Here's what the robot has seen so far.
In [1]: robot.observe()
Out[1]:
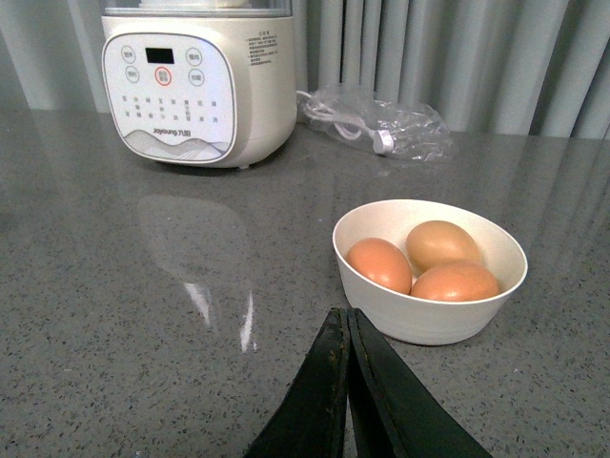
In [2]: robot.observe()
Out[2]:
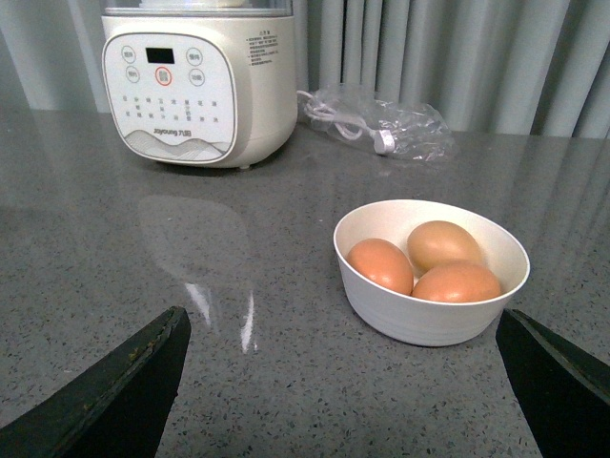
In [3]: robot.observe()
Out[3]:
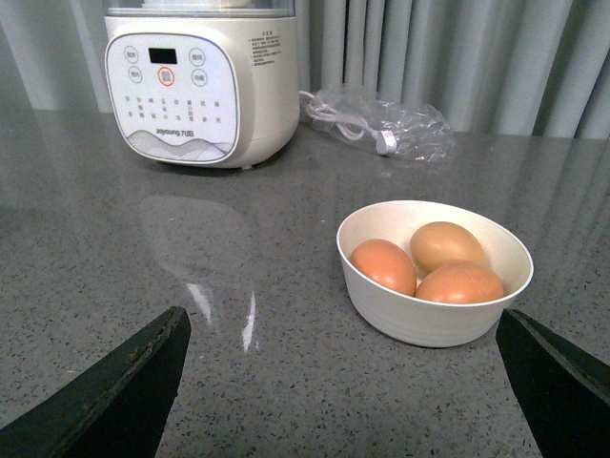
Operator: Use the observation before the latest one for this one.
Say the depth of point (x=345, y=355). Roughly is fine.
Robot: It's about 9 inches away.
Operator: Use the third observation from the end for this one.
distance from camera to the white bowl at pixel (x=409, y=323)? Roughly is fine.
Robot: It's 8 inches away.
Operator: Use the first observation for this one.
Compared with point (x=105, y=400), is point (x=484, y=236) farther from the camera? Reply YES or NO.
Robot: YES
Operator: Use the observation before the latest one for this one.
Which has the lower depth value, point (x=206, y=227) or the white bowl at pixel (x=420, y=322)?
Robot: It's the white bowl at pixel (x=420, y=322).
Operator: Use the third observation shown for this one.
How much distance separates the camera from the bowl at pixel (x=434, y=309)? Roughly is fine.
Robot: Somewhere near 8 inches.
